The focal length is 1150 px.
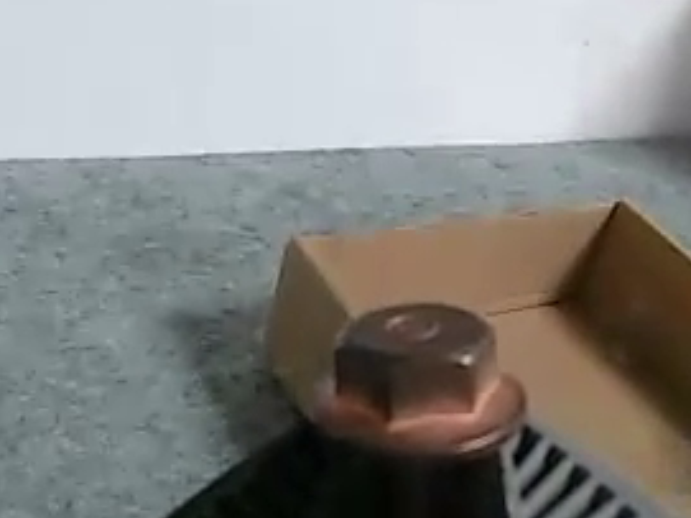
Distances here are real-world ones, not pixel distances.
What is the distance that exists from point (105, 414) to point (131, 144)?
16.1 cm

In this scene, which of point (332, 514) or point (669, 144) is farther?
point (669, 144)

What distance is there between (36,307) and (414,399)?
31.0cm

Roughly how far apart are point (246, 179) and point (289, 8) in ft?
0.245

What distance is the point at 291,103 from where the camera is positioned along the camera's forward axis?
1.689ft

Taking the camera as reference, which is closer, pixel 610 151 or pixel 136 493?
pixel 136 493

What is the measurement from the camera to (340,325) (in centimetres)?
35.6

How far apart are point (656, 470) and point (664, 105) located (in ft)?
0.906

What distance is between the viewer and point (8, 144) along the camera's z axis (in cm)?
47.4

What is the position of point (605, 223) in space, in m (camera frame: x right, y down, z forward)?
(0.103, -0.014, 0.449)

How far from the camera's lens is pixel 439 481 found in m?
0.113

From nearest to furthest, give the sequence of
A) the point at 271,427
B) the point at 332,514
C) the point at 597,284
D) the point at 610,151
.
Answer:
the point at 332,514 → the point at 271,427 → the point at 597,284 → the point at 610,151

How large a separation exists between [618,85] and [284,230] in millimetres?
216

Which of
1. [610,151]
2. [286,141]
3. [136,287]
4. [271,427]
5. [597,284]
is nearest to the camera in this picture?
[271,427]

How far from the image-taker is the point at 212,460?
0.359 metres

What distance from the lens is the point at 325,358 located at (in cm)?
36.4

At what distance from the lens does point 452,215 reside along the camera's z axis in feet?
1.675

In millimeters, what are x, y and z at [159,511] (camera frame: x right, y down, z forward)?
(-53, 73, 339)

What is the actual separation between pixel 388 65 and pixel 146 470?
24.2cm

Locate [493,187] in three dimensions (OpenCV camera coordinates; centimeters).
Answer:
(7.0, -3.4, 53.8)

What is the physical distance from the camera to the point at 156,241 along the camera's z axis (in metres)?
0.450

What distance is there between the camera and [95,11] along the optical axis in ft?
1.494
